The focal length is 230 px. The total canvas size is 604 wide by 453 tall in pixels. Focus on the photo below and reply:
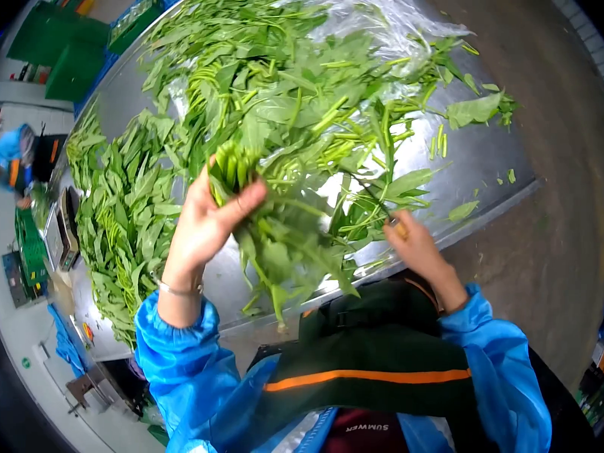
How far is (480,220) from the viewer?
40.7 centimetres

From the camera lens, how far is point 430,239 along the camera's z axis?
32.4cm

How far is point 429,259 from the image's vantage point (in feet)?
1.01

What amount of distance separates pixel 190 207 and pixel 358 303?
31.5 centimetres

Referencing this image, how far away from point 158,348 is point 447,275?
409 millimetres

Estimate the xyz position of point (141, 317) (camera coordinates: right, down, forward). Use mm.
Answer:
(-209, 117, 233)

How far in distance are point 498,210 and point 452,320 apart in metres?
0.32

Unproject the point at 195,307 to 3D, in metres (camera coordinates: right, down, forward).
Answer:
(-0.127, 0.096, 0.244)

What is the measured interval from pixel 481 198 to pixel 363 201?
287mm

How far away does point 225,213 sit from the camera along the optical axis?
199mm

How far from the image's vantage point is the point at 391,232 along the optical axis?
0.36m

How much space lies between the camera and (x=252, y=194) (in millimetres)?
211

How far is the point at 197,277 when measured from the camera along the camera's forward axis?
0.23 m

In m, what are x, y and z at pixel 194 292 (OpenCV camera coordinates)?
(-0.122, 0.075, 0.236)

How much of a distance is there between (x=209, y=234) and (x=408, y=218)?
0.947ft

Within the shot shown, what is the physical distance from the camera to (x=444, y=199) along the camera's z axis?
1.435 feet

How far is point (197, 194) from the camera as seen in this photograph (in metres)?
0.20
